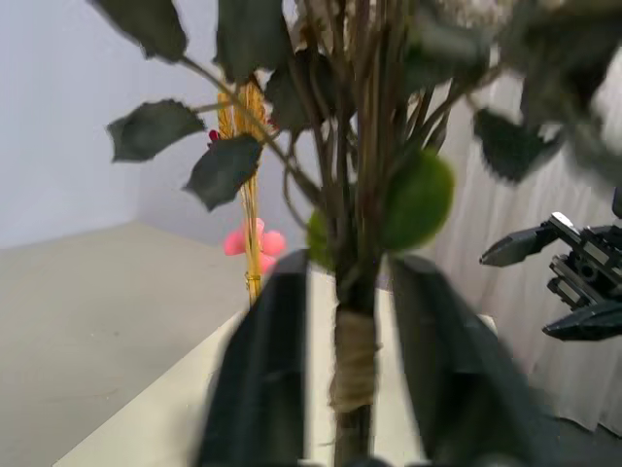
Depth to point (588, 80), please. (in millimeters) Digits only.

84

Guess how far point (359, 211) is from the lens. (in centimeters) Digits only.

9.6

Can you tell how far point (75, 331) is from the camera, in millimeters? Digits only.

439

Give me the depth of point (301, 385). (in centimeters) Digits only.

6.9

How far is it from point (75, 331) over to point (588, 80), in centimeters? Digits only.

50.9

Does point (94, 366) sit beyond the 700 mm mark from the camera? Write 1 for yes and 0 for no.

0

